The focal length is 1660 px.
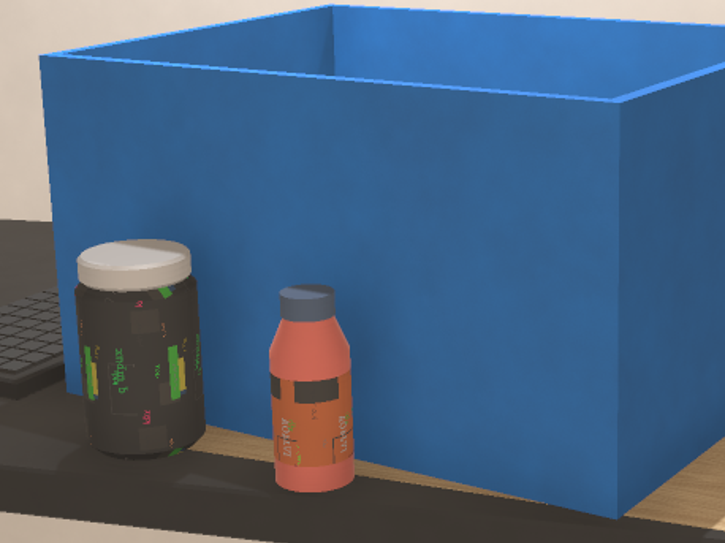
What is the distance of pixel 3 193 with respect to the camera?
1.743 meters

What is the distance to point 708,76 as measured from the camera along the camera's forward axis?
0.888 metres

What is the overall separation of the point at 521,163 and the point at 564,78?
32.1 cm

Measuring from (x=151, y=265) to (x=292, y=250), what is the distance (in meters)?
0.080

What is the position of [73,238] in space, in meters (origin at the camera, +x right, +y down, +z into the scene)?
(-0.181, -0.021, 1.054)

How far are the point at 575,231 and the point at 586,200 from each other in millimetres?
18

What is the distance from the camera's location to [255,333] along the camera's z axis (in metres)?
0.983

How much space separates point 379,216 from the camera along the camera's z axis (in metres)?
0.909

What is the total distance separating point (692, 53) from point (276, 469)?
403 mm

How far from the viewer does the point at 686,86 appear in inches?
34.11

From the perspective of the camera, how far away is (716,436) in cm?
96.1

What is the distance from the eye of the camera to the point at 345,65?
1.261 metres

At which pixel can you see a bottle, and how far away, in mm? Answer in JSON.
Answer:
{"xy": [311, 393], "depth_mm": 900}

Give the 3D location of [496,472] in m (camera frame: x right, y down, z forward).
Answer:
(0.073, 0.109, 0.903)

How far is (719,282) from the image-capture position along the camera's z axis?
36.86 inches
